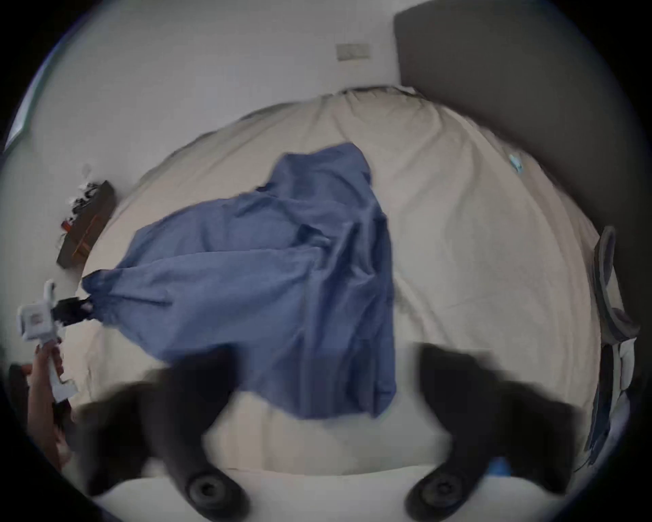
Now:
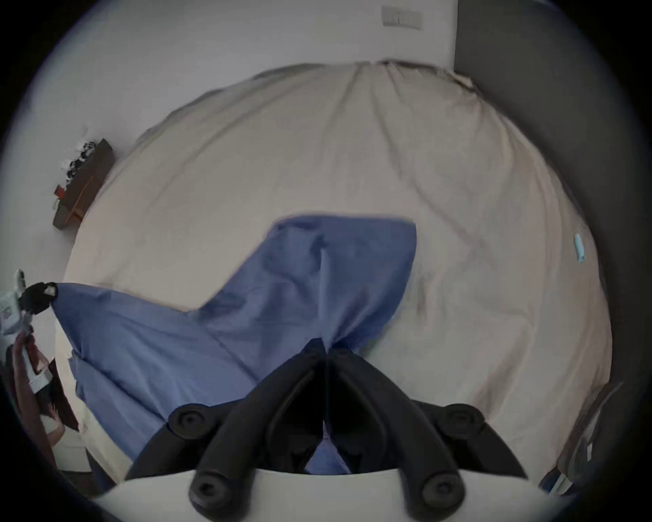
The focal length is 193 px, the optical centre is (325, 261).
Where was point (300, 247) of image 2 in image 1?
[294, 188]
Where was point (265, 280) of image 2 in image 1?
[275, 207]
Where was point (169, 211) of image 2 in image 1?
[196, 204]
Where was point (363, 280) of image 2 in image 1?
[332, 191]
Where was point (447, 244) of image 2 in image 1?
[384, 174]
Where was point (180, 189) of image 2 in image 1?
[203, 191]
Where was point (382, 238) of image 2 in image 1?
[342, 177]
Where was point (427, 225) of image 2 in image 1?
[369, 169]
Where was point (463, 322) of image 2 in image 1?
[404, 204]
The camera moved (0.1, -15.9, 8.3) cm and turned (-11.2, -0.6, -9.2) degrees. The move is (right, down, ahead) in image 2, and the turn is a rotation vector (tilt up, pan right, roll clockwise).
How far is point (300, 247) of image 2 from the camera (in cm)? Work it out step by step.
In image 1: (294, 188)
Lens distortion: small
With the camera's turn undone = (294, 188) rotated by (11.2, 0.6, 9.2) degrees = (309, 137)
Shift in y = 137 - 247 = -110 px
Pixels from centre = 137 - 261 = -124 px
Depth = (focal length × move down - pixels from centre × move ahead) / shift = (193 × (-15.9) - (-124) × 8.3) / (-110) = (-3068.7 - (-1029.2)) / (-110) = -2039.5 / (-110) = 18.5 cm
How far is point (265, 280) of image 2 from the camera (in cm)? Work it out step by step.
In image 1: (275, 207)
Lens distortion: small
With the camera's turn undone = (275, 207) rotated by (11.2, 0.6, 9.2) degrees = (286, 156)
Shift in y = 156 - 280 = -124 px
Pixels from centre = 156 - 261 = -105 px
Depth = (focal length × move down - pixels from centre × move ahead) / shift = (193 × (-15.9) - (-105) × 8.3) / (-124) = (-3068.7 - (-871.5)) / (-124) = -2197.2 / (-124) = 17.7 cm
